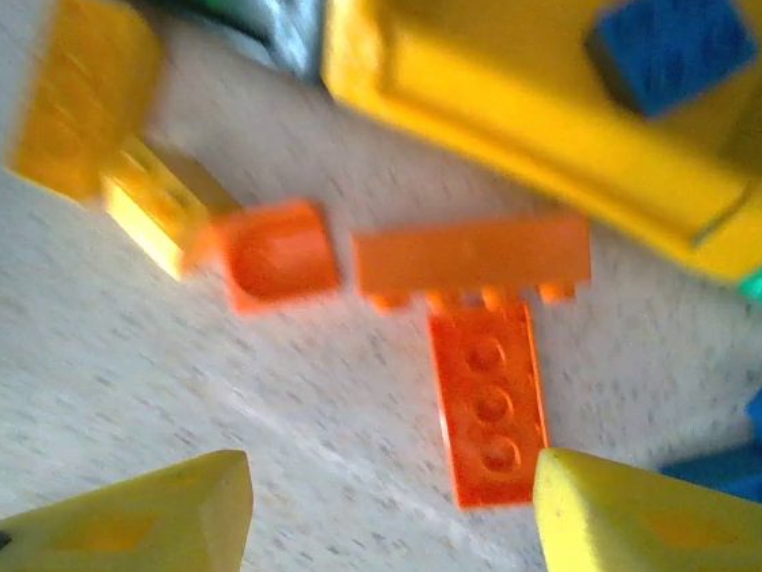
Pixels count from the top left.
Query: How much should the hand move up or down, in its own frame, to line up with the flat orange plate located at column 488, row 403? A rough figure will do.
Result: The gripper should go 4 centimetres down.
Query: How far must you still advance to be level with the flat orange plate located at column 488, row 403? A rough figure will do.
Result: Around 6 centimetres forward.
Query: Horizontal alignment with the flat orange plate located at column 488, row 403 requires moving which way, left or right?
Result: Should be right.
